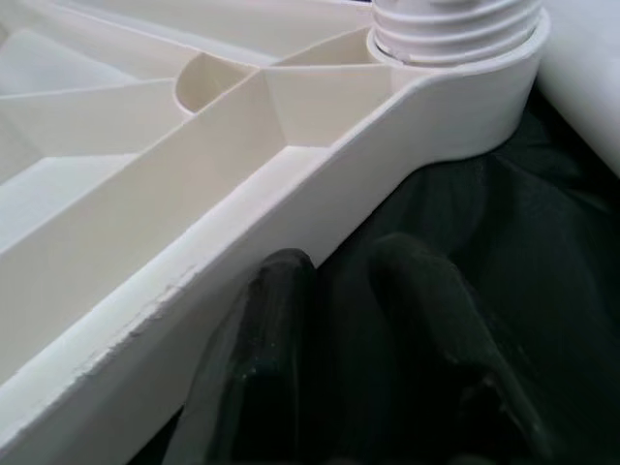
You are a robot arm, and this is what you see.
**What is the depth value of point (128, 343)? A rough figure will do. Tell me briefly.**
The camera is separated from point (128, 343) by 64 mm.

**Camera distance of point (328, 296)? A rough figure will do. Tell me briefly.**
Measured from the camera, point (328, 296) is 104 mm away.

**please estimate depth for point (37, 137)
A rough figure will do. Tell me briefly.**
In camera coordinates, point (37, 137) has a depth of 185 mm.

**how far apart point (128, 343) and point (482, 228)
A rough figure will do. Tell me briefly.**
The 3D distance between point (128, 343) and point (482, 228) comes to 92 mm.

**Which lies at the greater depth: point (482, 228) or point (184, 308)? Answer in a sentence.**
Comparing point (184, 308) and point (482, 228), the more distant object is point (482, 228).

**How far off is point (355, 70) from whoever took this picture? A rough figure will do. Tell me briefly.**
Point (355, 70) has a depth from the camera of 124 mm.

